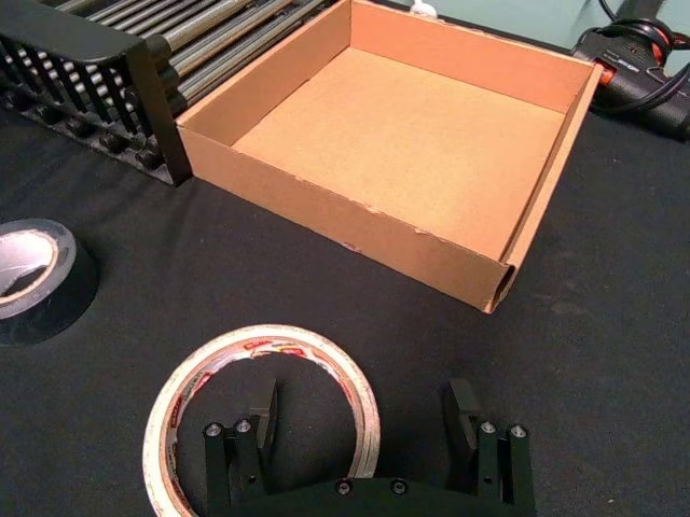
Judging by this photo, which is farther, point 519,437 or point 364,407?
point 364,407

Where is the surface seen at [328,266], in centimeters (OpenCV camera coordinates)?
(-1.0, 0.1, 22.8)

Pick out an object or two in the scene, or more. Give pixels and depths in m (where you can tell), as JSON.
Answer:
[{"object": "brown box", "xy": [345, 211], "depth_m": 0.212}, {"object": "silver tape", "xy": [33, 281]}]

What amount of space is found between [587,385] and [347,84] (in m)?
0.265

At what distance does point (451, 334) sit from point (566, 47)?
323 mm

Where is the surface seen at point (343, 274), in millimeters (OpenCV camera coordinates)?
(-2, 5, 225)

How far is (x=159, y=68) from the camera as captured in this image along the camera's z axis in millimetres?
221

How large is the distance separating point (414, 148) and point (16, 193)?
0.253 meters

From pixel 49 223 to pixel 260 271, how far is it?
10.8 centimetres

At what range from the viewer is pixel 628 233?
0.245m

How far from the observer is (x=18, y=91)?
29.2 centimetres

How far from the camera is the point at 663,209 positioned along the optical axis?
0.842 feet

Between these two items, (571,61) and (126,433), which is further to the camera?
(571,61)

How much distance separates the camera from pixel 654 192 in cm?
26.6

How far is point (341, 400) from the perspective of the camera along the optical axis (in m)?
0.185

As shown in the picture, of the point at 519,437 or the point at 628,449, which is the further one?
the point at 628,449

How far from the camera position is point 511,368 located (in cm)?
19.5

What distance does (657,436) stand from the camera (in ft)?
0.582
